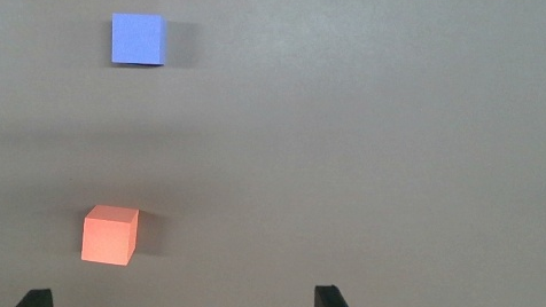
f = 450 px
To line up with the purple block seen at column 139, row 39, the gripper should sidestep left.
Best lateral move for the gripper to line up with the orange block seen at column 110, row 236: left.
Vertical direction in the photo, the orange block seen at column 110, row 236 to the purple block seen at column 139, row 39: up.
